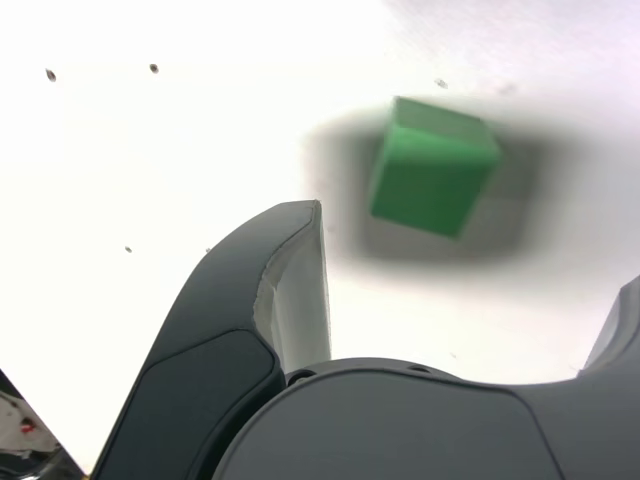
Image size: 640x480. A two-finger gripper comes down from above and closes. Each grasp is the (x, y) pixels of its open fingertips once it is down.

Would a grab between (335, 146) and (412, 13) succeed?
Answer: No

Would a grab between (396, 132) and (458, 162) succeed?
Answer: No

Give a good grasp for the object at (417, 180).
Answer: [[350, 113], [502, 180]]

